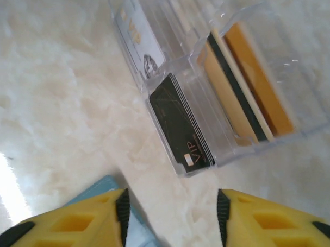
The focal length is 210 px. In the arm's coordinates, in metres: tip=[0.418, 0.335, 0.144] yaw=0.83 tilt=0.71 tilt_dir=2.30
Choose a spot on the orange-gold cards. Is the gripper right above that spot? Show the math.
Orange-gold cards: pixel (262, 84)
Where the gripper would land: (162, 185)
Error right in the picture ≈ 0.061 m
Error up in the picture ≈ 0.068 m
Picture right, in the arm's axes = (cos(yaw), sin(yaw)) = (cos(0.83), sin(0.83)) = (0.675, 0.738)
Picture up, in the arm's axes = (-sin(yaw), cos(yaw)) = (-0.738, 0.675)
Move = error right × picture right + error up × picture up = 0.061 × (0.675, 0.738) + 0.068 × (-0.738, 0.675) = (-0.009, 0.091) m
New position = tip + move = (0.418, 0.335) + (-0.009, 0.091) = (0.409, 0.426) m
Distance to move = √((-0.009)² + 0.091²) = 0.091 m
Lined up (within 0.02 m)? 0.091 ≥ 0.02, so no
